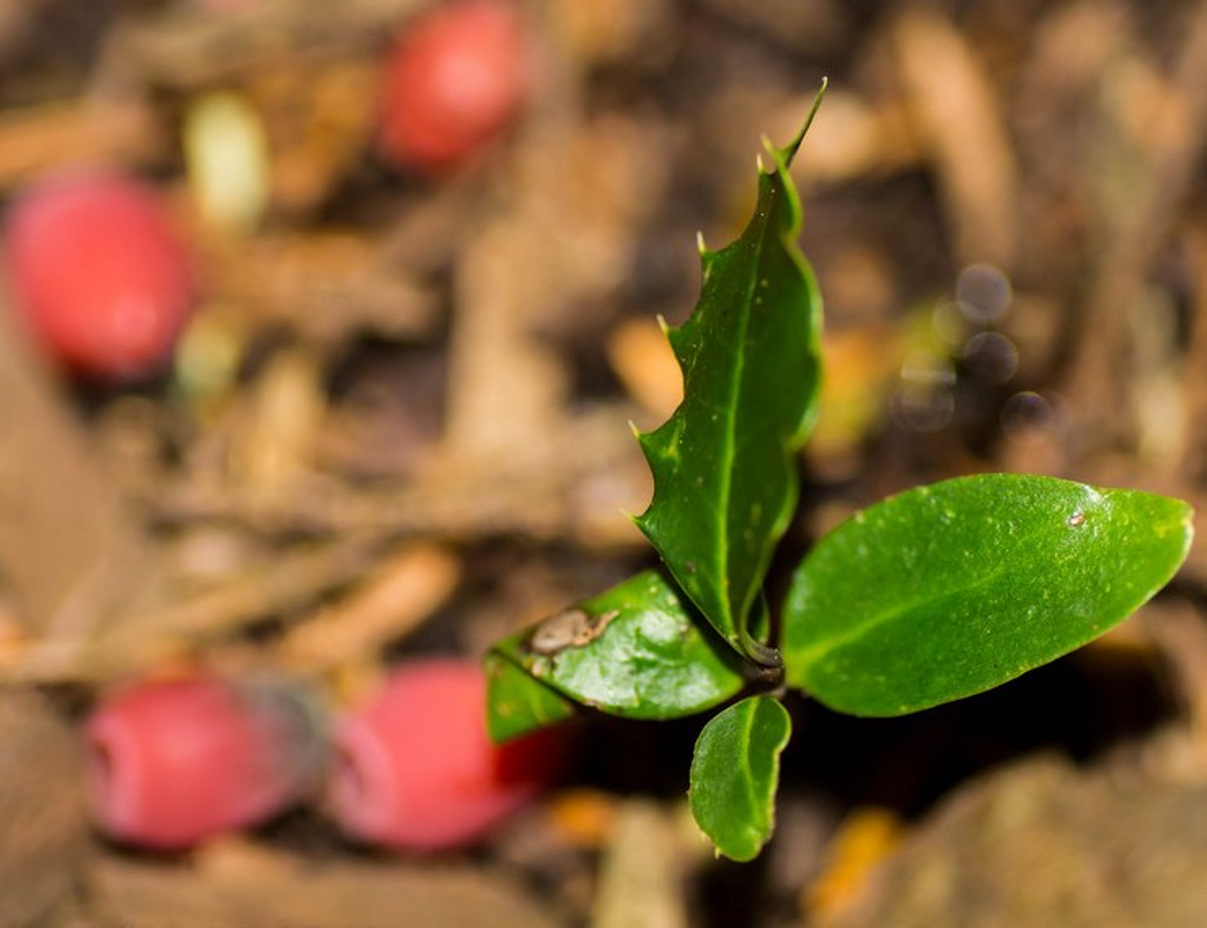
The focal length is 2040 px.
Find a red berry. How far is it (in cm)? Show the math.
Position in the image: (196, 759)
Edges: (88, 778), (317, 737)
Span in the image = √((317 - 88)² + (778 - 737)²) = 233 px
Actual span ≈ 1.4 cm
Depth = focal length × actual span / span in the image = 2040 × 1.4 / 233 = 12.3 cm
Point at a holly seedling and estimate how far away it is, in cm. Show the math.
Position in the image: (852, 589)
Edges: (486, 661), (1184, 504)
Span in the image = √((1184 - 486)² + (661 - 504)²) = 715 px
Actual span ≈ 3.2 cm
Depth = focal length × actual span / span in the image = 2040 × 3.2 / 715 = 9.1 cm
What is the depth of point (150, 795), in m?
0.117
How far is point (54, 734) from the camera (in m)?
0.117
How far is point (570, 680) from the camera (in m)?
0.095
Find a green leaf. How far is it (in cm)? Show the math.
Position in the image: (739, 416)
Edges: (710, 622), (822, 88)
Span in the image = √((822 - 710)² + (622 - 88)²) = 546 px
Actual span ≈ 2.5 cm
Depth = focal length × actual span / span in the image = 2040 × 2.5 / 546 = 9.3 cm
